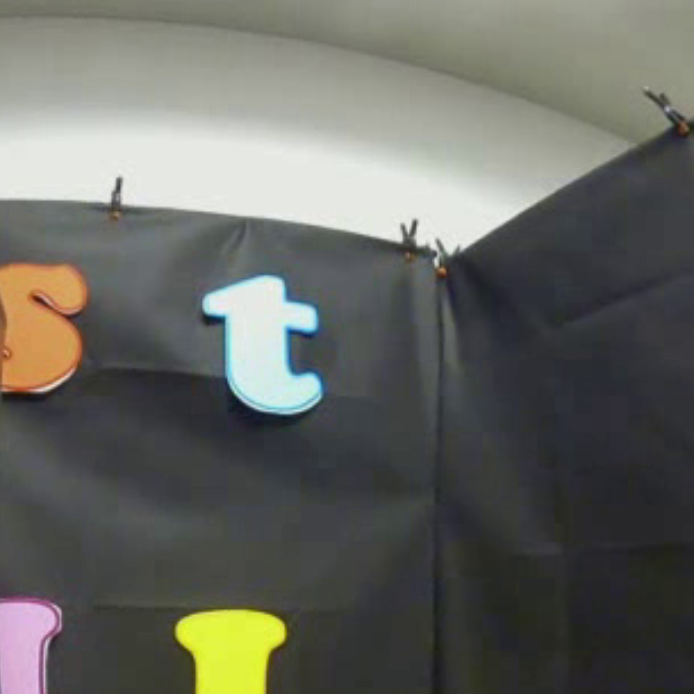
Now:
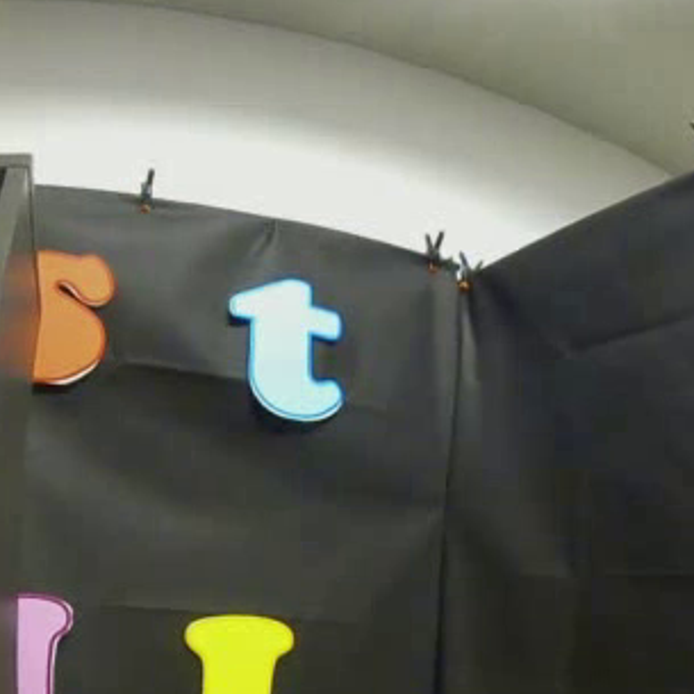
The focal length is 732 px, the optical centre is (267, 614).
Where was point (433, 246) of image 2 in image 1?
[408, 235]
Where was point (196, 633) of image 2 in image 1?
[187, 630]
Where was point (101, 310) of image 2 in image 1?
[75, 318]
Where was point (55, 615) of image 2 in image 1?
[43, 618]
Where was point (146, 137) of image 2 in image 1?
[126, 146]
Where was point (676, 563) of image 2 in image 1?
[663, 533]
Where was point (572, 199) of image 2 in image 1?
[549, 179]
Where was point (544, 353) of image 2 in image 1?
[524, 333]
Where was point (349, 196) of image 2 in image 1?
[326, 192]
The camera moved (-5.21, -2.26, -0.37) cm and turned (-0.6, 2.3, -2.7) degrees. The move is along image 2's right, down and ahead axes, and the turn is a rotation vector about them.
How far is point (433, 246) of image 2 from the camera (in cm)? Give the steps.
Same point in image 1: (408, 235)
Lens distortion: too large to triangulate
Depth ~ 114.6 cm
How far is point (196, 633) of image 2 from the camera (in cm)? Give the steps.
Same point in image 1: (187, 630)
Lens distortion: small
Corrected for the turn = (187, 630) rotated by (0.6, -2.3, 2.7) degrees = (157, 618)
Disparity in x = 157 - 196 = -39 px
Pixels from centre = 157 - 267 = -110 px
Depth = (focal length * move right - pixels from centre * move ahead) / disparity = (732 * (-5.21) - (-110) * (-0.37)) / (-39) = (-3813.72 - 40.7) / (-39) = -3854.42 / (-39) = 98.8 cm
